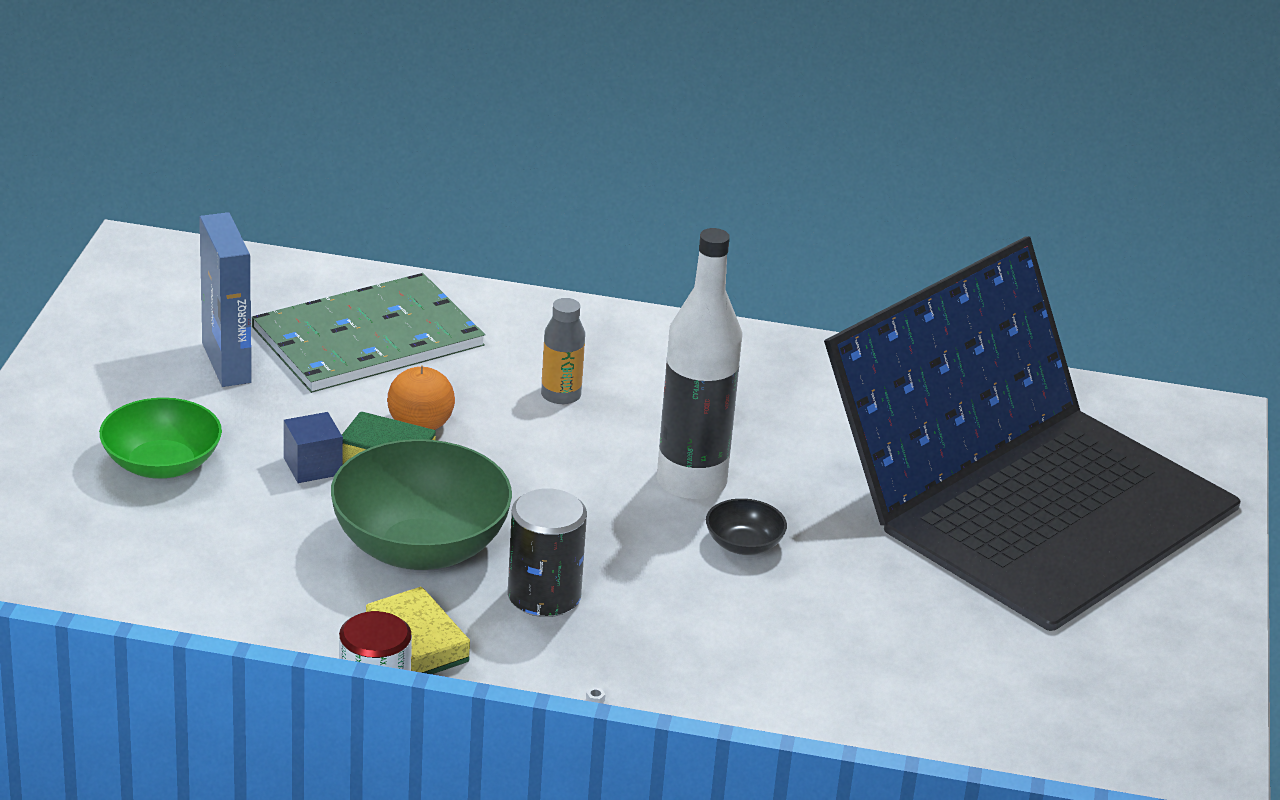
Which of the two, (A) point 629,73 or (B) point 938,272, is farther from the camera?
(A) point 629,73

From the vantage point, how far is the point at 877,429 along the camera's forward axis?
2.958 m

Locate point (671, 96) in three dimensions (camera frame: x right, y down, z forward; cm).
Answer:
(5.8, -55.5, 517.6)

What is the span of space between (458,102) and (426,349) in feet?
6.529

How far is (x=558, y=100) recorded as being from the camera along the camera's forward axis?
16.844 ft

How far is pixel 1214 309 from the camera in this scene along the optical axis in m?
4.678

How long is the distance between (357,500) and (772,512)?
430 millimetres

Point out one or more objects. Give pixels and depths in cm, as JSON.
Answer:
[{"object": "can", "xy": [546, 552], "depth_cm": 276.0}, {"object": "sponge", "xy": [428, 630], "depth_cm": 273.6}]

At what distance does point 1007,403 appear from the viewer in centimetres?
308.8

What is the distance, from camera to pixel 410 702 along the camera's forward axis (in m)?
2.418

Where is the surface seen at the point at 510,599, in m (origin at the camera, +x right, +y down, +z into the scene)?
(-0.129, 0.199, 2.819)

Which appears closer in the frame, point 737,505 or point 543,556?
point 543,556

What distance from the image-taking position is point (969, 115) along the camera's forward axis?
17.037ft

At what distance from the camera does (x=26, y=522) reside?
9.455 feet

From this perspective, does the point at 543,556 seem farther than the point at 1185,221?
No

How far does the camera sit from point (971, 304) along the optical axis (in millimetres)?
3059

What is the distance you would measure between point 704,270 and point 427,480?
366 millimetres

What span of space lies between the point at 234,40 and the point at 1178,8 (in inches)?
73.54
